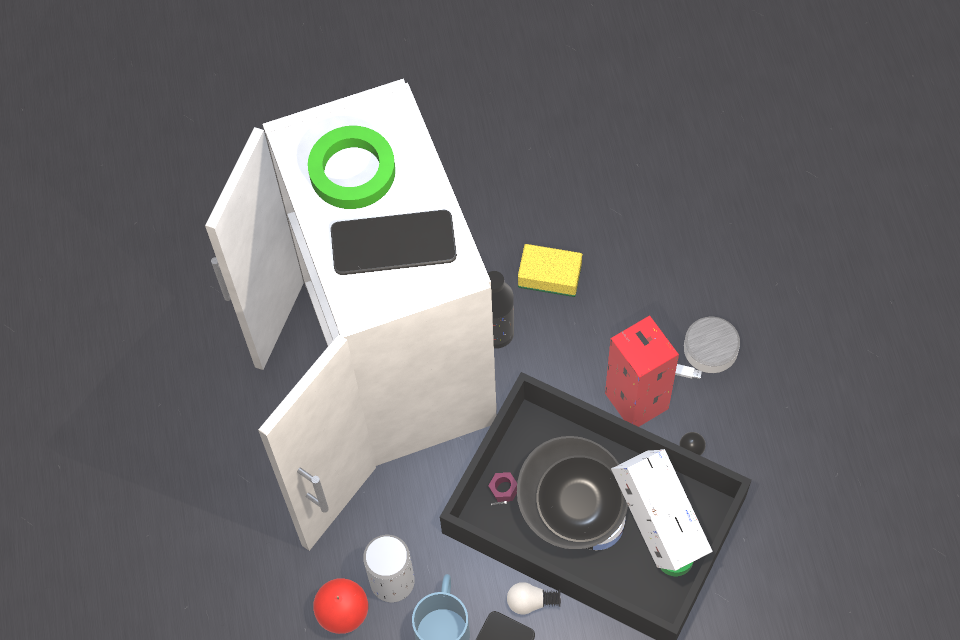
The depth of point (466, 540) is 2.53 metres.
Point (275, 147) lies at roughly 2.32 metres from the camera.
The distance separating the can located at (711, 344) and the USB stick located at (687, 372) is roughly 0.06 metres.
Looking through the camera, the USB stick located at (687, 372) is about 2.65 metres away.
The distance separating the bowl located at (579, 498) and point (736, 481) is roughly 0.23 metres.
The camera's distance to the can located at (711, 344) comes out to 2.64 metres.
